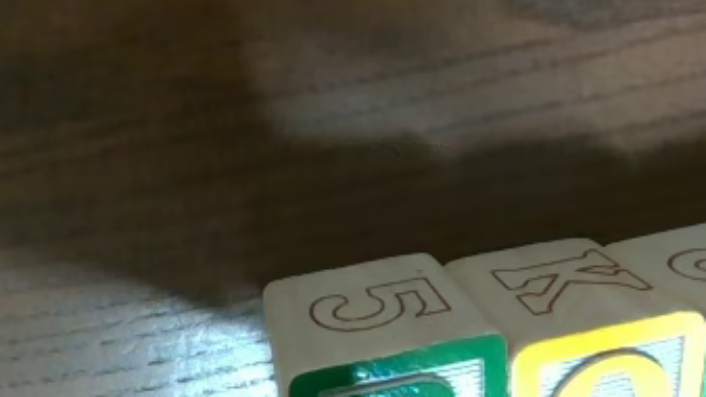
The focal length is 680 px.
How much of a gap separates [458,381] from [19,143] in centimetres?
7.0

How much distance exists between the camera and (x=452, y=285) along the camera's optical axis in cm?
10.4

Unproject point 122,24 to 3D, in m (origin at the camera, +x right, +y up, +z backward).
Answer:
(-0.032, 0.024, -0.096)

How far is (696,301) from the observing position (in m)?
0.101

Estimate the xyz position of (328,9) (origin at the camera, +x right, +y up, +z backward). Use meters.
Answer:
(-0.004, 0.027, -0.102)

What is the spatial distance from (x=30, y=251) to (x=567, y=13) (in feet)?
0.298

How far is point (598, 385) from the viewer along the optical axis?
0.094m

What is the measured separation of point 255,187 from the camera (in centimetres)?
10.6

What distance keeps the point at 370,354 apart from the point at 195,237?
0.036 meters

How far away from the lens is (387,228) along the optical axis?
0.113 metres

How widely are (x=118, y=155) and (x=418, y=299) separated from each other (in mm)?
49

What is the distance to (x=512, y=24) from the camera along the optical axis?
0.356 ft

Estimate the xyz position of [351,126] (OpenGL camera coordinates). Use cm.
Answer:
(0.0, 1.1, -10.7)

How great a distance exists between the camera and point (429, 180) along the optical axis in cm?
11.3

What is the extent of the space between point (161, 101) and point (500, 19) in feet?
0.173

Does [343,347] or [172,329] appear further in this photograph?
[172,329]

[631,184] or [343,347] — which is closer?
[343,347]

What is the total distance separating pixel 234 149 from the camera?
104mm

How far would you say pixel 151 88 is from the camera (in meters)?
0.099

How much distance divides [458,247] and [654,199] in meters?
0.037
